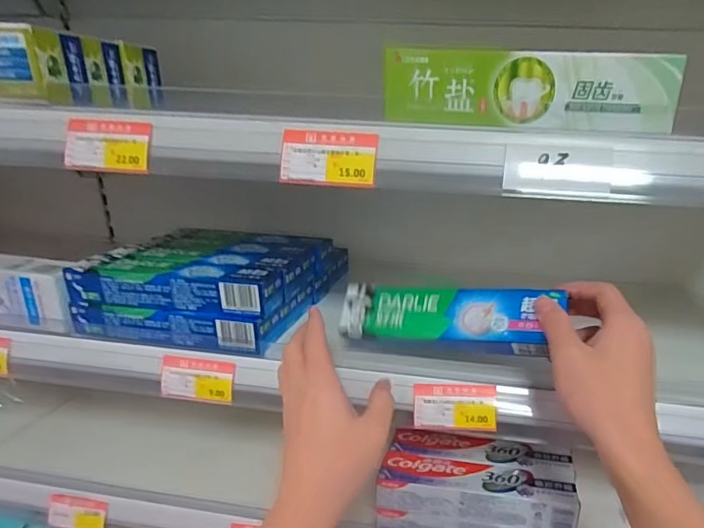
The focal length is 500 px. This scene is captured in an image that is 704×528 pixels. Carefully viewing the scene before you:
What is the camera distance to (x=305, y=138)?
37.7 centimetres

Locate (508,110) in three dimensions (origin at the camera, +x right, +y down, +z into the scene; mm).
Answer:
(115, -109, 363)

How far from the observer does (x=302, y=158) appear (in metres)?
0.38

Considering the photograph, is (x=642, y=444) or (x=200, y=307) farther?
(x=200, y=307)

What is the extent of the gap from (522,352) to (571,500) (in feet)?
0.60

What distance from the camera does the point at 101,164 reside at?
1.381ft

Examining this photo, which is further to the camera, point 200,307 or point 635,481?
point 200,307

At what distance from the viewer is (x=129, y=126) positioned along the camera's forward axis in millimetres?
419

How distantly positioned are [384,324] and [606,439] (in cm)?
19.5

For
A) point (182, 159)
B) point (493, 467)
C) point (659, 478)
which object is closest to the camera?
point (659, 478)

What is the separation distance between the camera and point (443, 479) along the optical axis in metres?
0.46

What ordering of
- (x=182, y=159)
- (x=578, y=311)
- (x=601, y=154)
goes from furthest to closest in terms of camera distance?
(x=182, y=159) → (x=578, y=311) → (x=601, y=154)

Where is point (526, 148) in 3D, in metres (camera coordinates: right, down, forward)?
(0.119, -0.076, 0.333)

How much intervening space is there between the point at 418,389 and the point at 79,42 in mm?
403

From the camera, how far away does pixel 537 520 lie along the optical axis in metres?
0.43

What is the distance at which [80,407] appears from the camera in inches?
31.62

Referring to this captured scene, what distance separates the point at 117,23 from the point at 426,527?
79.5 cm

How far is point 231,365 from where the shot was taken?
467 millimetres

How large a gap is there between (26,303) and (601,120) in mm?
527

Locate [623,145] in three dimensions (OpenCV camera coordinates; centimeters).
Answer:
(18.1, -7.8, 32.0)

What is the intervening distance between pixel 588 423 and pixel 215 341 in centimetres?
32.6

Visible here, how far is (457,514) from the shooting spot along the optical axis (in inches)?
17.80

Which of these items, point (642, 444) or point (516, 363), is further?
point (516, 363)
